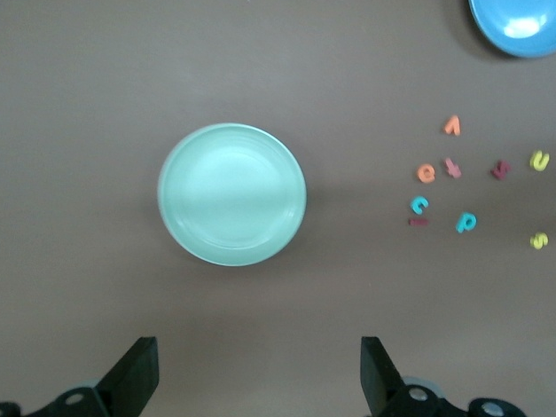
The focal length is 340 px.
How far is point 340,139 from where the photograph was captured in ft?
1.62

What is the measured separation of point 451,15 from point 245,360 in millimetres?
599

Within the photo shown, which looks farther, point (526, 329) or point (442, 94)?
point (526, 329)

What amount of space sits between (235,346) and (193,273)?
14.1 cm

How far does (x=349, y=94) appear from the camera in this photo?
1.578 ft

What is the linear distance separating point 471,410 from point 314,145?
42.1cm

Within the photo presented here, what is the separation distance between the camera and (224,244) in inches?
19.66

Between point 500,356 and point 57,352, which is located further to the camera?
point 500,356

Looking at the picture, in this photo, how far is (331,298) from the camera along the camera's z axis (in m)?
0.55

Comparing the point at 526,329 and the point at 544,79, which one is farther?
the point at 526,329

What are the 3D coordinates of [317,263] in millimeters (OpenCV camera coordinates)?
(62, 85, 532)

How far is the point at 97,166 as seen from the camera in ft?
1.53

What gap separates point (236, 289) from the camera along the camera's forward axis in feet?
1.73

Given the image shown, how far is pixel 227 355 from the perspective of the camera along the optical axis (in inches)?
21.68

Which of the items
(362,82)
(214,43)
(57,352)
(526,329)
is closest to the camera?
(214,43)

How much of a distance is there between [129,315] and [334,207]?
0.35 m

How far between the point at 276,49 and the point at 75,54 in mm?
254

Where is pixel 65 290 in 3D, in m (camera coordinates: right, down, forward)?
(-0.311, 0.120, 0.500)

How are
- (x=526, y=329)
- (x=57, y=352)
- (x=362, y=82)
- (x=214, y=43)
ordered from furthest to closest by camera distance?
(x=526, y=329)
(x=57, y=352)
(x=362, y=82)
(x=214, y=43)

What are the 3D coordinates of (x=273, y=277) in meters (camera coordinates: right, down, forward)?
(-0.007, 0.106, 0.530)

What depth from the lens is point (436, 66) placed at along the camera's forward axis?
48.5 centimetres

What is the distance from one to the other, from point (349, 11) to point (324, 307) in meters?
0.43

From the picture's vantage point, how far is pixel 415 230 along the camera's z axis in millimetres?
537
